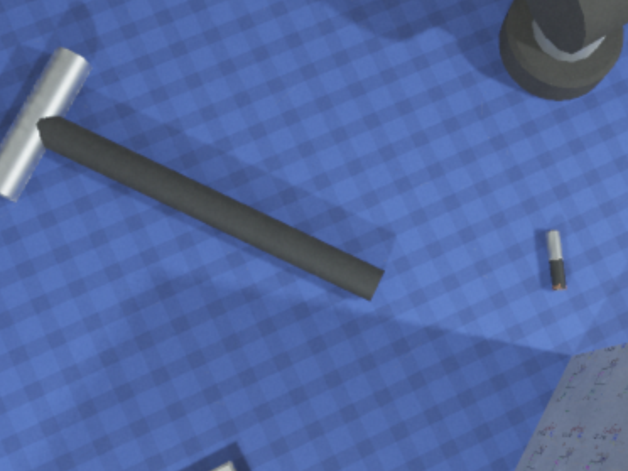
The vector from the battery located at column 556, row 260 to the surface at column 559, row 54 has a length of 0.148 metres.
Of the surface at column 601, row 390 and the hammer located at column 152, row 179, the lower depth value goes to the surface at column 601, row 390.
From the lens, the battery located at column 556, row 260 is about 0.624 metres away.
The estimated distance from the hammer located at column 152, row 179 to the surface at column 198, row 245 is 0.056 metres.
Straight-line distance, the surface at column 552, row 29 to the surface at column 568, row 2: 0.037 metres.
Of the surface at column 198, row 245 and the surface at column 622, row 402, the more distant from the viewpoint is the surface at column 198, row 245.
